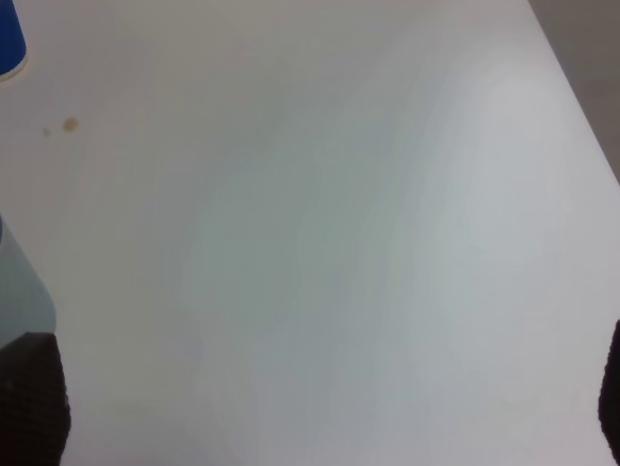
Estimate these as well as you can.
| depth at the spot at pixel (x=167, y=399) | 36 cm |
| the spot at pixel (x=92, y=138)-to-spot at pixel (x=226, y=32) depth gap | 8 cm |
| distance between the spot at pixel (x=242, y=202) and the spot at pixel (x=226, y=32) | 20 cm |
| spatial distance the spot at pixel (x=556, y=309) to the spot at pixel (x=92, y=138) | 35 cm |
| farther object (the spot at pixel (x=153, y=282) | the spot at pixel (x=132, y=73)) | The spot at pixel (x=132, y=73) |
